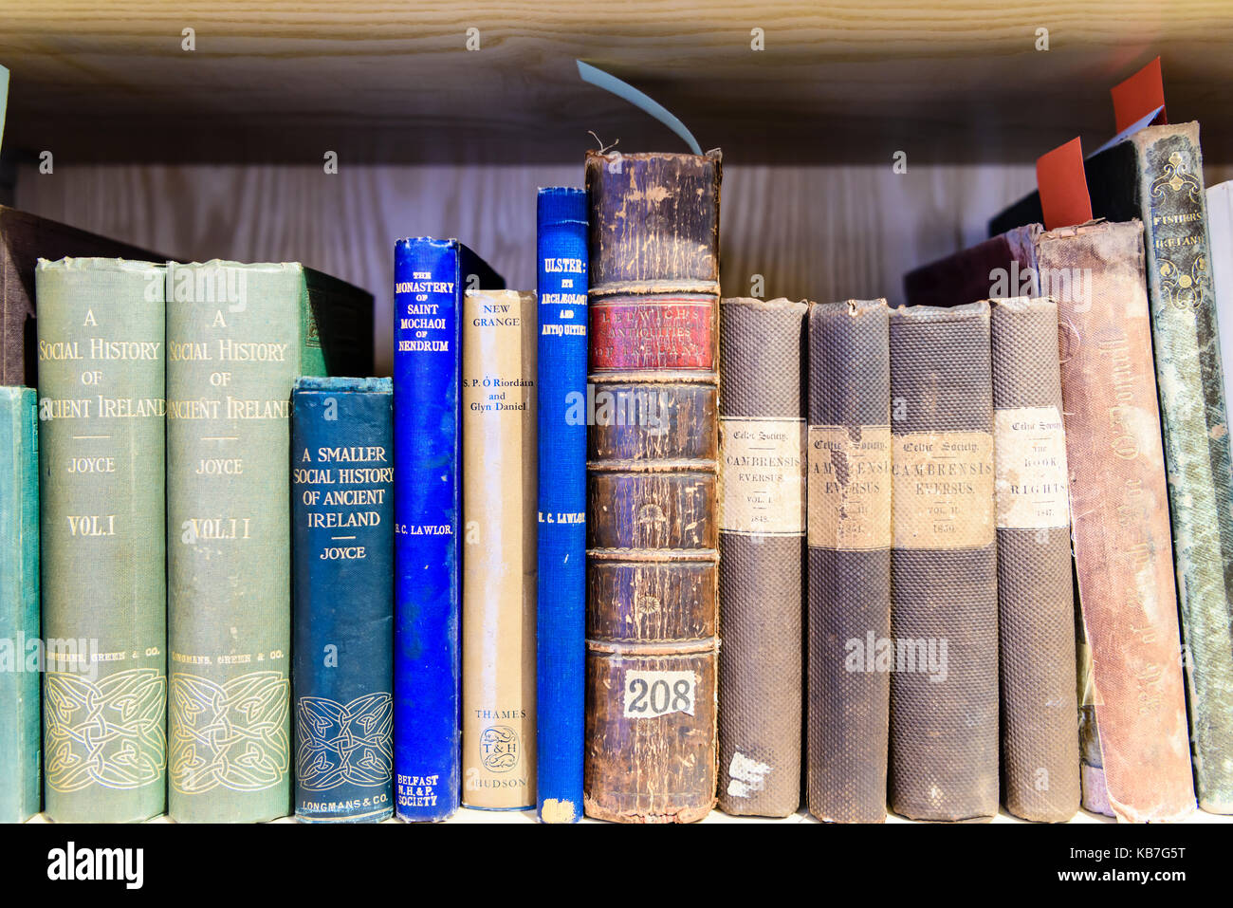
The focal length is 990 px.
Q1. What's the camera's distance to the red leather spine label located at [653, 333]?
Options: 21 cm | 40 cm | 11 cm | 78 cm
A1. 40 cm

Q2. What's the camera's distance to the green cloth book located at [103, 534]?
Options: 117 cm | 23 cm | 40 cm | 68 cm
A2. 40 cm

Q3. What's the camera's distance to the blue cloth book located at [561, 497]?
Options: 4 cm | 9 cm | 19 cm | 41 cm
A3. 41 cm

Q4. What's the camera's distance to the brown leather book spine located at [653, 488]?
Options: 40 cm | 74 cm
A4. 40 cm

